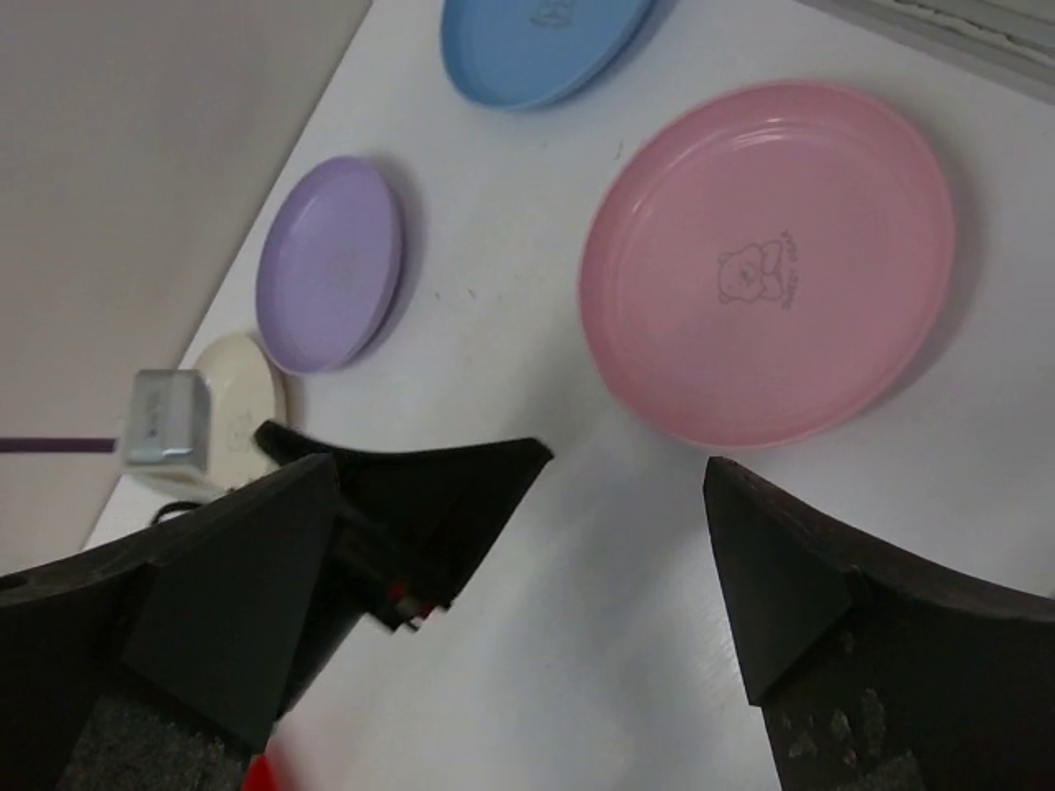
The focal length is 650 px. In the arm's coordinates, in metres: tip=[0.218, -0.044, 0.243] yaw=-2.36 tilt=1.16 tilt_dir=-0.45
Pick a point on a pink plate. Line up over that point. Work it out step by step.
Pink plate: pixel (767, 259)
Where the gripper would land: (808, 491)
Error right in the image ≈ -0.013 m
Error up in the image ≈ 0.127 m
Image right, in the arm's axes = (cos(yaw), sin(yaw)) = (cos(-2.36), sin(-2.36)) = (-0.710, -0.704)
Image up, in the arm's axes = (-sin(yaw), cos(yaw)) = (0.704, -0.710)
Move = error right * image right + error up * image up = -0.013 * (-0.710, -0.704) + 0.127 * (0.704, -0.710) = (0.099, -0.081) m
Target = tip + move = (0.218, -0.044) + (0.099, -0.081) = (0.317, -0.125) m
Distance to move = sqrt(0.099^2 + (-0.081)^2) = 0.128 m
Lined up to begin with (within 0.02 m)? 0.128 >= 0.02, so no
